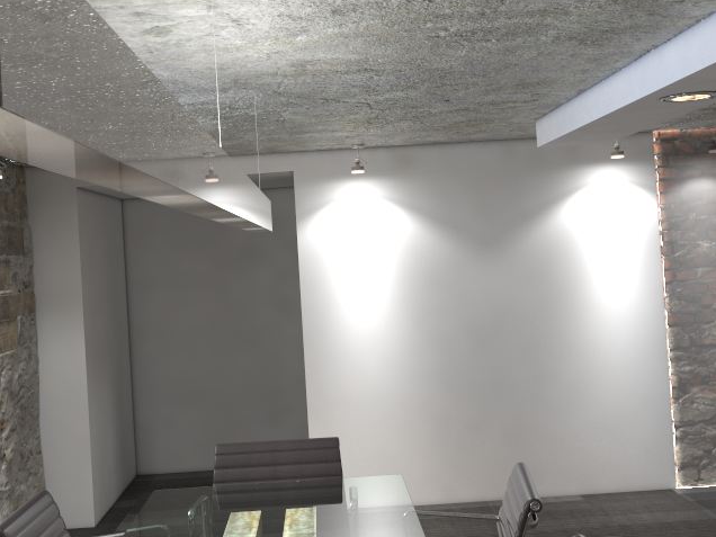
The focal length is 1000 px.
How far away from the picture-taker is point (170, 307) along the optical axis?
7285 mm

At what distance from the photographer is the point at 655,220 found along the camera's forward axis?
6.04 metres

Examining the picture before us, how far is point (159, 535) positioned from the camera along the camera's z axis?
3066 mm

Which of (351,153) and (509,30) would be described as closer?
(509,30)

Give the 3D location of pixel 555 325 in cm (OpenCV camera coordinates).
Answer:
(118, 34, 602)

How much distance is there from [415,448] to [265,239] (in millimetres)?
2100

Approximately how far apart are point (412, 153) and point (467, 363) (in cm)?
130

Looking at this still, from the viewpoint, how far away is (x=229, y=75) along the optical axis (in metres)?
3.32

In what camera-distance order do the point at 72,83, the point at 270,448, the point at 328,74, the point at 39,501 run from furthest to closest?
1. the point at 270,448
2. the point at 328,74
3. the point at 39,501
4. the point at 72,83

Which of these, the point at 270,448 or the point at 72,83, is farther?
the point at 270,448

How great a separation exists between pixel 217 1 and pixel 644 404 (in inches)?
176

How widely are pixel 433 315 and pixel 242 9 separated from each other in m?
3.75

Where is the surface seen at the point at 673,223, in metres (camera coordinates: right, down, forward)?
(1.82, -0.26, 5.78)

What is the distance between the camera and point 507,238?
236 inches

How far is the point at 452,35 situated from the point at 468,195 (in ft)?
10.2

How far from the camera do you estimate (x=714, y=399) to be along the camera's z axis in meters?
5.38

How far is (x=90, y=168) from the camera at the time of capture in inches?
34.7

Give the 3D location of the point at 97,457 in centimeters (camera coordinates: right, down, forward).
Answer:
(-158, 115, 608)

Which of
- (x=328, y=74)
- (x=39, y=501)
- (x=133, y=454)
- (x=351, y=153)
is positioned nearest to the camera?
(x=39, y=501)

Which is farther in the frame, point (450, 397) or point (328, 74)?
point (450, 397)

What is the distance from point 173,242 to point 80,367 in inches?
62.9

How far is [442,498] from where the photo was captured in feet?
19.7

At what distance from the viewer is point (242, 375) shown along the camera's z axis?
731cm
